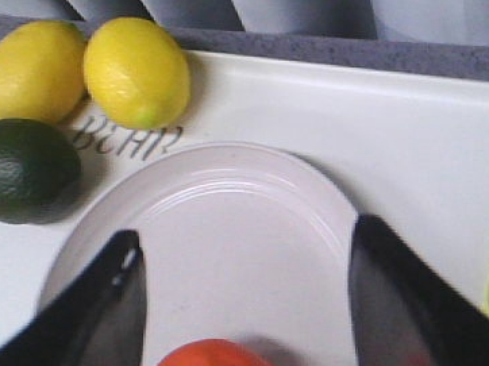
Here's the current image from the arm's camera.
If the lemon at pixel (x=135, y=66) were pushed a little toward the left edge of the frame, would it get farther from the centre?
yes

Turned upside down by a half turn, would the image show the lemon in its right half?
yes

